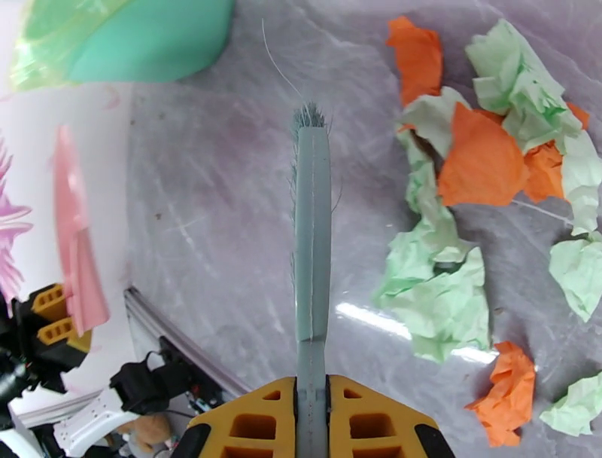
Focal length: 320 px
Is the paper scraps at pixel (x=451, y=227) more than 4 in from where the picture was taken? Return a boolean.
True

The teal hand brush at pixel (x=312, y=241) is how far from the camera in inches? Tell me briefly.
It's about 3.3 in away.

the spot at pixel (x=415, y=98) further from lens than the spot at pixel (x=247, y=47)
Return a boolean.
False

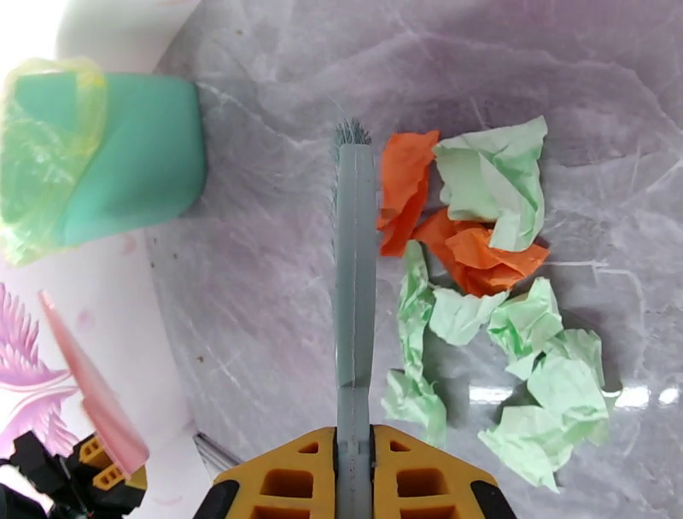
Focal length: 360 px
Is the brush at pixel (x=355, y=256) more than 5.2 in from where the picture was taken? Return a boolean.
False

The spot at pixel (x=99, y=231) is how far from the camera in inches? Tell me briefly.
It's about 13.7 in away.

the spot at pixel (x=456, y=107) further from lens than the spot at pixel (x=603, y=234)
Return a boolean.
True

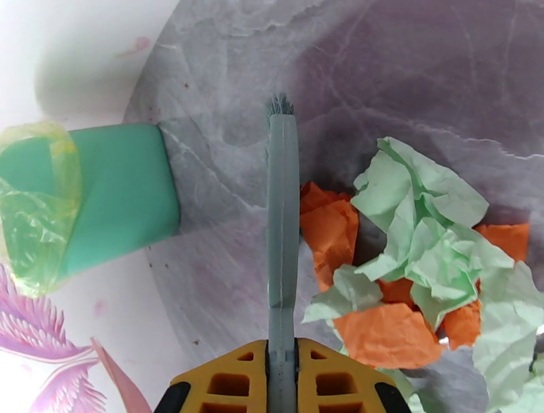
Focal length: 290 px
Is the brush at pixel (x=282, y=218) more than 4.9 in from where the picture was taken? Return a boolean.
False

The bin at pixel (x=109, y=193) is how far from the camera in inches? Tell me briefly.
It's about 12.2 in away.

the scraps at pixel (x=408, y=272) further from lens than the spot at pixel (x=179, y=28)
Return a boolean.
False

